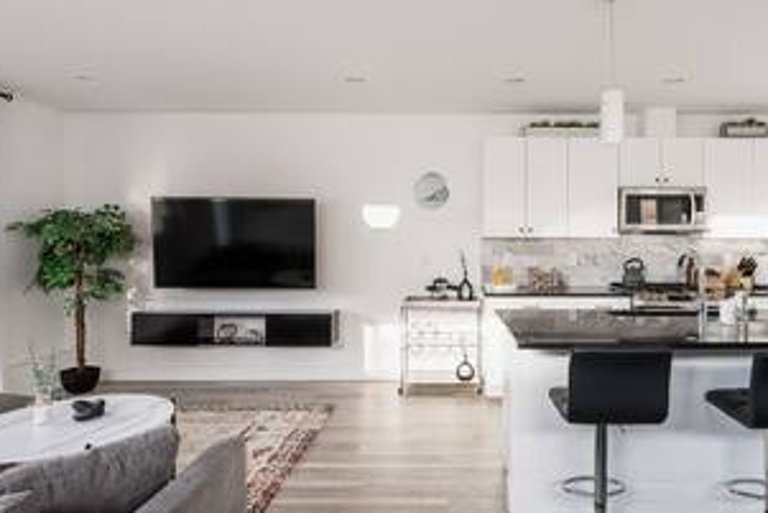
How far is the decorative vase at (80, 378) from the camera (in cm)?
571.9
